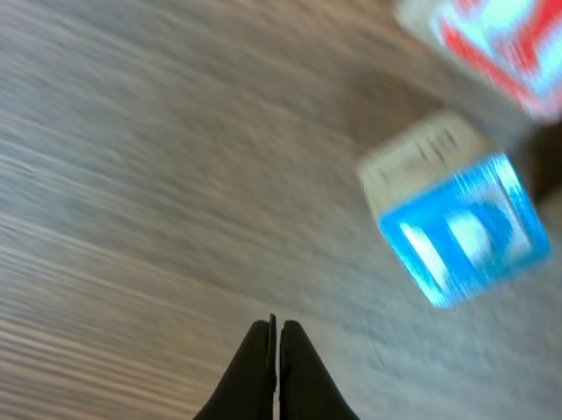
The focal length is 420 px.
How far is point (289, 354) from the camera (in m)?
0.07
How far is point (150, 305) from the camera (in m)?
0.14
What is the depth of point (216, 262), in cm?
13.4
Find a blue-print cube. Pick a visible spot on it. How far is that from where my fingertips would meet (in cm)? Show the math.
Where the fingertips would meet: pixel (276, 340), depth ≈ 9.5 cm
Blue-print cube: pixel (460, 226), depth ≈ 9.0 cm
Forward = object depth - fingertip depth = 9.0 - 9.5 = -0.5 cm
Right of the fingertips ≈ 4.0 cm
Down from the fingertips ≈ -2.6 cm
Straight-line distance = √(forward² + right² + down²) = √((-0.5)² + 4.0² + (-2.6)²) = 4.8 cm
